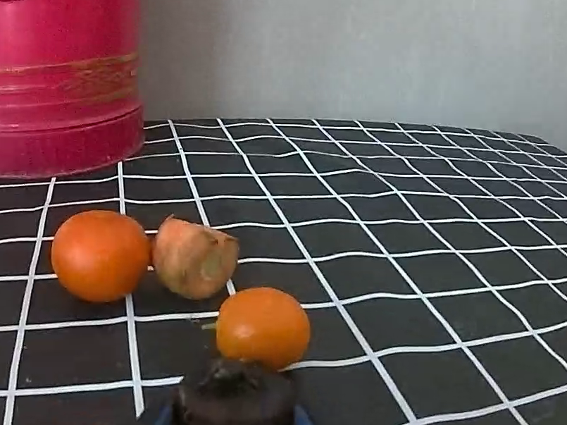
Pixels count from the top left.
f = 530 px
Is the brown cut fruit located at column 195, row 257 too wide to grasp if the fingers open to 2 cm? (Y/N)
Y
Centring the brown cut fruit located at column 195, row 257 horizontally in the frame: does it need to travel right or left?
right
